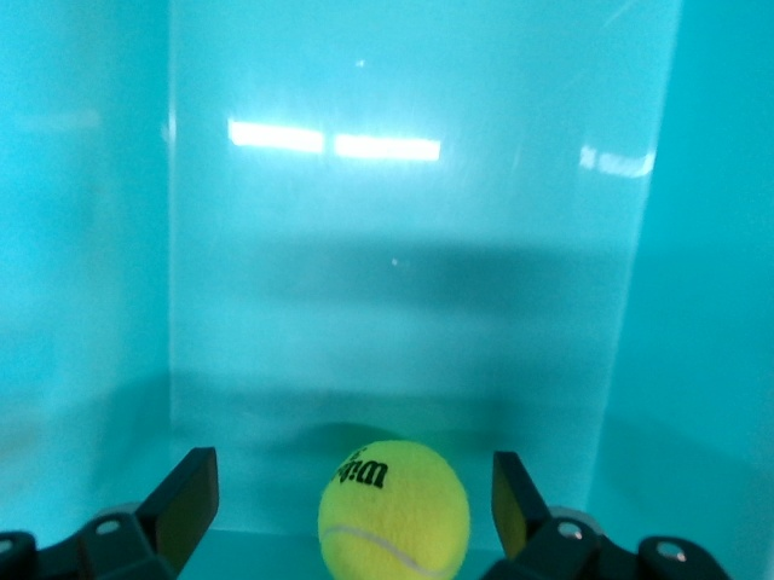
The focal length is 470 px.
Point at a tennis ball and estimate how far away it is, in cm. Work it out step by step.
Location: (393, 522)
Edges: (319, 510), (468, 510)
Span in pixels = 468 − 319 = 149 px
Physical span ≈ 6.3 cm
Depth = focal length × physical span ÷ span in pixels = 470 × 6.3 ÷ 149 = 19.9 cm
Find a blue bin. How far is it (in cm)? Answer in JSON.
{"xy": [307, 230], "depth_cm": 21.3}
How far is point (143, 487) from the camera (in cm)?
21.3
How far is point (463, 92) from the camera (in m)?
0.202
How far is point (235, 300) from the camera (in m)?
0.219
